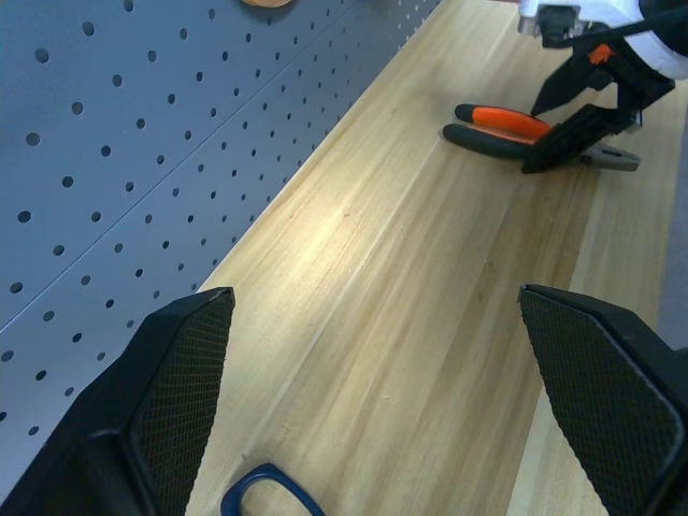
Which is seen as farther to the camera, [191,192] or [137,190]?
[191,192]

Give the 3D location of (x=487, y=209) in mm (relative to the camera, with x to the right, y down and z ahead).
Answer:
(113, -41, 334)

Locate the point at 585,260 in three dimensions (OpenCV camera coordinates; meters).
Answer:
(0.171, 0.000, 0.299)

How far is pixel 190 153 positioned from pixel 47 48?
0.095 meters

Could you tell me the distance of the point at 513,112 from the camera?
14.90 inches

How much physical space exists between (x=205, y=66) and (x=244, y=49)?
0.034 m

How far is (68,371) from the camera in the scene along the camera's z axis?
0.238 meters

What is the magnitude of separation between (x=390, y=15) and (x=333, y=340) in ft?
1.121

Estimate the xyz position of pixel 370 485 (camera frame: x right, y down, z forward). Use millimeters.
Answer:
(14, 121, 227)

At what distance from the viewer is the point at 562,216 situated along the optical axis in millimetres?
324

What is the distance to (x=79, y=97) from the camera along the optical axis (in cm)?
18.8

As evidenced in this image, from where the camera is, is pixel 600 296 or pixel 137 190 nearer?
pixel 137 190

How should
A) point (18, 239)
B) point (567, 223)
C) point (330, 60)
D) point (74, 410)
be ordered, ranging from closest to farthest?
point (74, 410), point (18, 239), point (567, 223), point (330, 60)

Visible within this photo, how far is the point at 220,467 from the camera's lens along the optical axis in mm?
239

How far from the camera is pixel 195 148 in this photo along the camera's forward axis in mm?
261

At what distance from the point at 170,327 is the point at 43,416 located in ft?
0.731

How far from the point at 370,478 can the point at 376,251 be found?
0.505ft

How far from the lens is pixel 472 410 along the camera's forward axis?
0.245 metres

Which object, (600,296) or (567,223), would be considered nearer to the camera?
(600,296)

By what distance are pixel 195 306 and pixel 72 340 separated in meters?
0.194

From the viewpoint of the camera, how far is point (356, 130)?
1.313 ft

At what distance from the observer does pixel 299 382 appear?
0.264m

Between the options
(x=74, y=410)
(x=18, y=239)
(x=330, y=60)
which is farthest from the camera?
(x=330, y=60)
